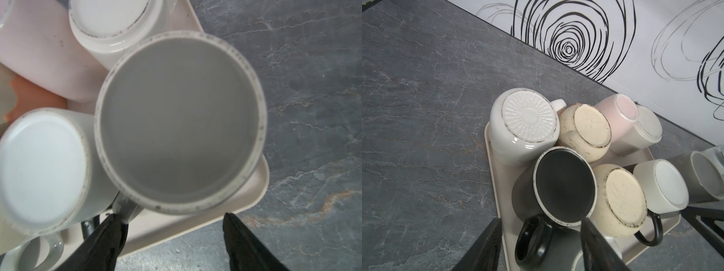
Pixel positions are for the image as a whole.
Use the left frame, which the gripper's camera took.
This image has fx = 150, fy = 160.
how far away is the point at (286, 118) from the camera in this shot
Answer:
6.8 inches
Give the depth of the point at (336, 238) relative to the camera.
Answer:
6.2 inches
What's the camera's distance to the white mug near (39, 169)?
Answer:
3.2 inches
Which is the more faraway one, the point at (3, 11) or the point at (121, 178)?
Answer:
the point at (3, 11)
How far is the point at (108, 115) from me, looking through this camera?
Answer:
2.8 inches
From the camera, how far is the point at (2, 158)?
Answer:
3.3 inches
